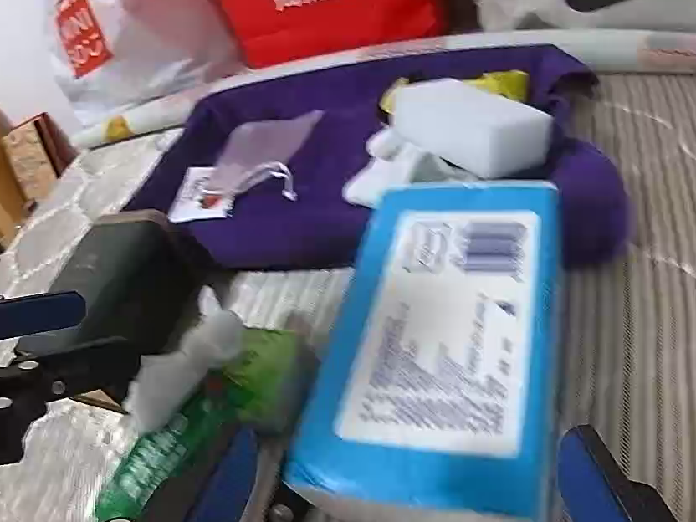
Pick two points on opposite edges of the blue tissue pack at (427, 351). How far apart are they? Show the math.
Physical span ≈ 9.0 cm
Edges: (331, 339), (558, 368)
Apparent span = sqrt((558 - 331)^2 + (368 - 339)^2) = 229 px
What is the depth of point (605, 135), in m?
0.346
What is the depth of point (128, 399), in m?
0.256
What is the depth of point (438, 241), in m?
0.226
